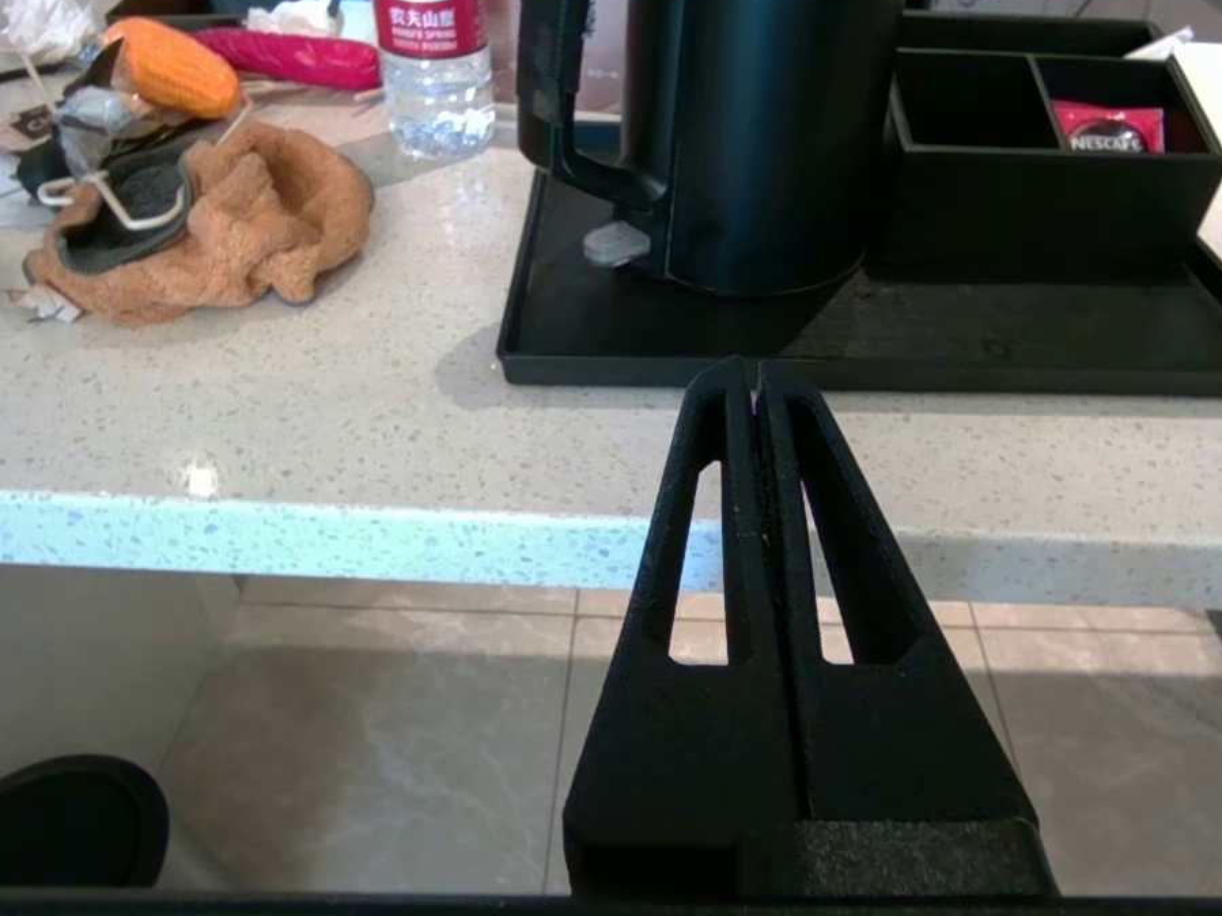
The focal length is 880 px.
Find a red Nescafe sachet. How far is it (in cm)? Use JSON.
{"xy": [1105, 129], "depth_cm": 49.6}
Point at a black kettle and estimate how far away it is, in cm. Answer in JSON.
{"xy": [737, 177], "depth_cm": 40.7}
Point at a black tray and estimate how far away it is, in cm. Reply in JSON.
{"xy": [1179, 336], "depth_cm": 43.9}
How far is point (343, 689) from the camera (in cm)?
127.6
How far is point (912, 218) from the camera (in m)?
0.467
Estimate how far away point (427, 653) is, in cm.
132.4
